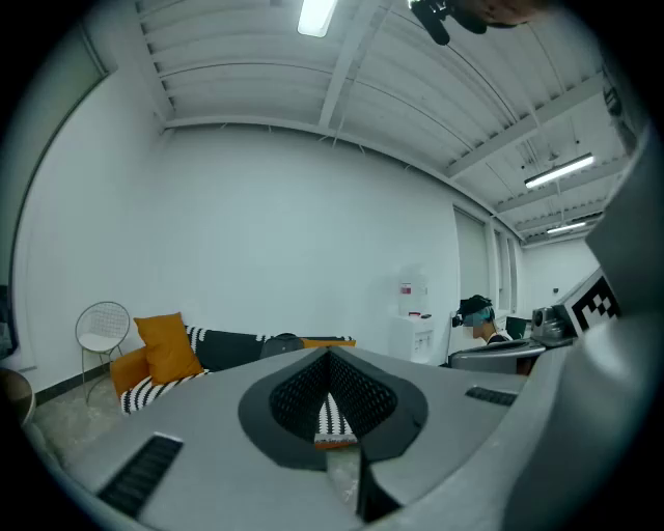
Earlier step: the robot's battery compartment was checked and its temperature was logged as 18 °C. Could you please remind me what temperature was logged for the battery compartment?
18 °C

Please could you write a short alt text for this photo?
A fisheye view past a grey gripper shows a white-walled room with a couch, a wire chair and a water dispenser.

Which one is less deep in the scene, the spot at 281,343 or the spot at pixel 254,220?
the spot at 281,343

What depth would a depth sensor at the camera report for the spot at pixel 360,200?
About 156 cm from the camera.

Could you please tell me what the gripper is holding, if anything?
The gripper does not appear to be holding anything.

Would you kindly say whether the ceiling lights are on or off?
They are on.

